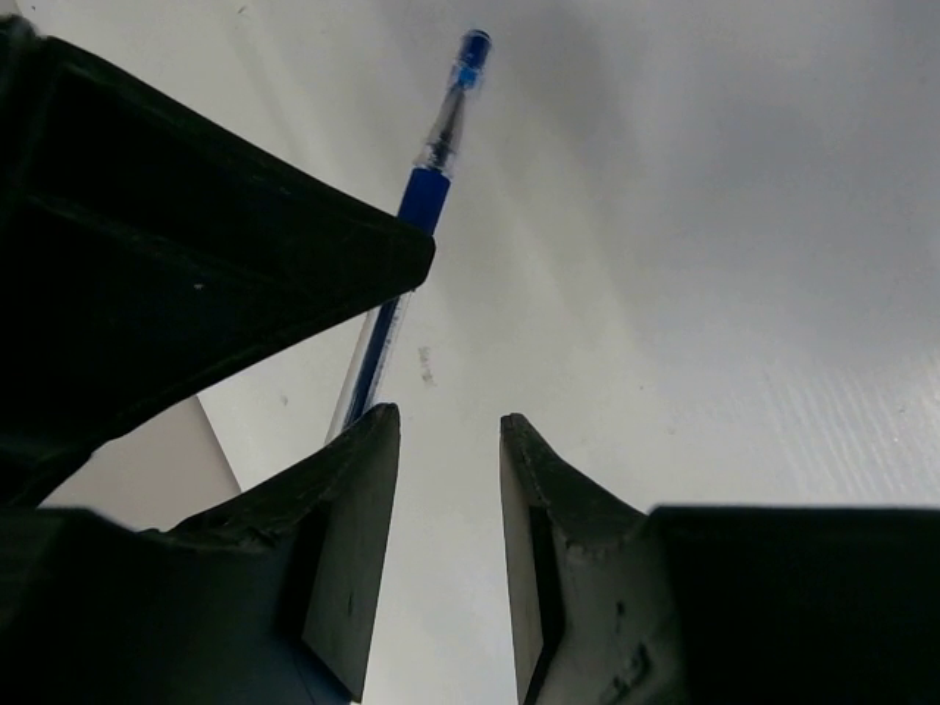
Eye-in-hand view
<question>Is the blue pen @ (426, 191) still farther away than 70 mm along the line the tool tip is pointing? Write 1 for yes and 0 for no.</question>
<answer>0</answer>
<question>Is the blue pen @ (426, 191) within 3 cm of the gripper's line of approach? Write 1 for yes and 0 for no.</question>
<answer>0</answer>
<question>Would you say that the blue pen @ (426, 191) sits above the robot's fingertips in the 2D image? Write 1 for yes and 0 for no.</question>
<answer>1</answer>
